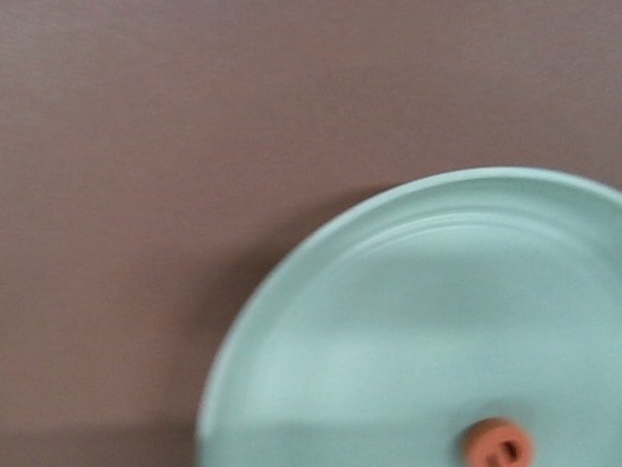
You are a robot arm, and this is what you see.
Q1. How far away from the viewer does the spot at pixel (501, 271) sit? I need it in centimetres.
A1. 22.5 centimetres.

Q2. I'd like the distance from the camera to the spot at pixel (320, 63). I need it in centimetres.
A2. 21.2 centimetres.

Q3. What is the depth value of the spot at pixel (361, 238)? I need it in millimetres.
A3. 210 millimetres.

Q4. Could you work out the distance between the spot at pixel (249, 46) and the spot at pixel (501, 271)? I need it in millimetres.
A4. 121 millimetres.

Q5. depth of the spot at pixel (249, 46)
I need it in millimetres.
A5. 207 millimetres.

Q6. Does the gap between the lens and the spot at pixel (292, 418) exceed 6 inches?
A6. Yes.

